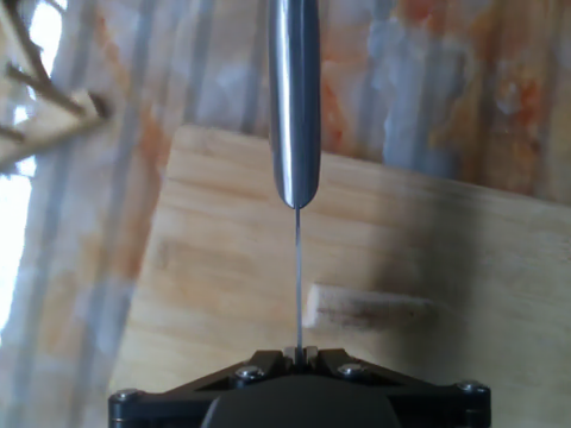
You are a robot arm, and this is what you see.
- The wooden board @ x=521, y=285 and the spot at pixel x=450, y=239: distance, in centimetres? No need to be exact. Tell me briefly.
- Roughly 5 centimetres in a straight line.
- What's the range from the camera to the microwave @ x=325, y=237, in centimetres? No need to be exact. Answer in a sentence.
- No microwave in view, so I can't say.
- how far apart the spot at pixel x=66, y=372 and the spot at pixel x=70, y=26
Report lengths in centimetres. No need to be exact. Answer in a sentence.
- My estimate is 23 centimetres.
